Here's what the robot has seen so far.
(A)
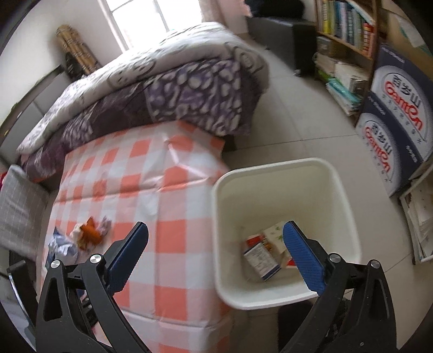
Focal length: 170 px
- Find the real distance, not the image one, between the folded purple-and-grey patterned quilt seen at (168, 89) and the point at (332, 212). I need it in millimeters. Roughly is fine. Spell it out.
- five hundred millimetres
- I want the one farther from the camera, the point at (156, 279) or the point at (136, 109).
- the point at (136, 109)
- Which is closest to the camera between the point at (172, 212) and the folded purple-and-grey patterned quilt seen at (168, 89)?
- the point at (172, 212)
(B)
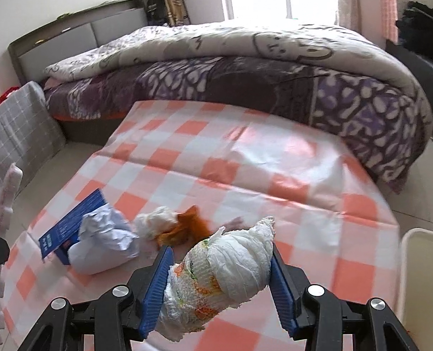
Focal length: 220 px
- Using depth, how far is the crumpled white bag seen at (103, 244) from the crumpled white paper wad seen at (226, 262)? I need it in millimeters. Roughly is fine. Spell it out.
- one hundred eighty-seven millimetres
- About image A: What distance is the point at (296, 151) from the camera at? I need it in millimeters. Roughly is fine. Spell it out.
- five hundred ninety-seven millimetres
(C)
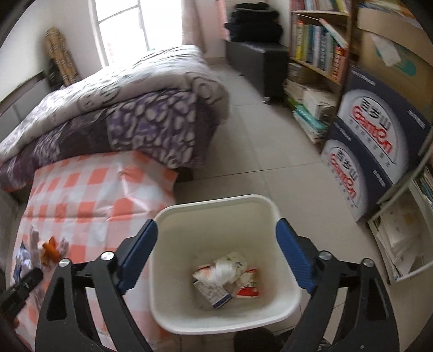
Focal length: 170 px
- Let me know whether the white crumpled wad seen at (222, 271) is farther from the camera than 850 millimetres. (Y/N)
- N
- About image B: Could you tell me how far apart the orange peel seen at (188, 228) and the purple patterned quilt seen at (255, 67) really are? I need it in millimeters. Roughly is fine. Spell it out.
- four hundred twenty-three millimetres
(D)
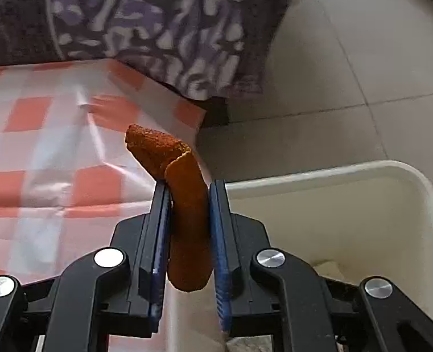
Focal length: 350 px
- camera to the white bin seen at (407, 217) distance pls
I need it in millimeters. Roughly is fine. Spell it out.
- two hundred ninety-seven millimetres
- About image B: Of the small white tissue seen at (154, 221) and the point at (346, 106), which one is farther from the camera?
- the point at (346, 106)
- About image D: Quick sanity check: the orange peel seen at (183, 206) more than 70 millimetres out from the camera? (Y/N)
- Y
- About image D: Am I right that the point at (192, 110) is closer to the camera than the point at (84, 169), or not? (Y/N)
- N
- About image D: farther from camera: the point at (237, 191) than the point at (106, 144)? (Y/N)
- N
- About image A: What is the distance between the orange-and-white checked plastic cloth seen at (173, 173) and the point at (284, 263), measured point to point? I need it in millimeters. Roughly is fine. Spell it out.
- three hundred fifty-nine millimetres
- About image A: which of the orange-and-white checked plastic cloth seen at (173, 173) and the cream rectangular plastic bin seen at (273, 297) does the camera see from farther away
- the orange-and-white checked plastic cloth
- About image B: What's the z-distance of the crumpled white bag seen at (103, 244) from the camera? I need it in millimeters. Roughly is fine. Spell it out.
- two hundred eighteen millimetres
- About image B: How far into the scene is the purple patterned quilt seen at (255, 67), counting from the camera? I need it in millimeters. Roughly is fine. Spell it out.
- four hundred eighty-six millimetres
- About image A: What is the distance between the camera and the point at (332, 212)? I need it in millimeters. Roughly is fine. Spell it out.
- two hundred fifty-five millimetres
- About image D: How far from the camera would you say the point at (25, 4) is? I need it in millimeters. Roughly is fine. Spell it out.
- four hundred six millimetres
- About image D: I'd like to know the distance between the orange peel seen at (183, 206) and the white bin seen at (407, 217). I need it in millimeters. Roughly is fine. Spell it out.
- two hundred sixty-nine millimetres
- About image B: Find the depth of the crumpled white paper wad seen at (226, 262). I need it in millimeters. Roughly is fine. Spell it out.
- ninety-four millimetres
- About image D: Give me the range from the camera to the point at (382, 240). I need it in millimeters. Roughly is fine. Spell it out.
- three hundred fifty-seven millimetres
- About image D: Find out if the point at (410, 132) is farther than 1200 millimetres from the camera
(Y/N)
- N
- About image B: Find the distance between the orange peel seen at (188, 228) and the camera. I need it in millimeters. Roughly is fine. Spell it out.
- two hundred fifty-four millimetres
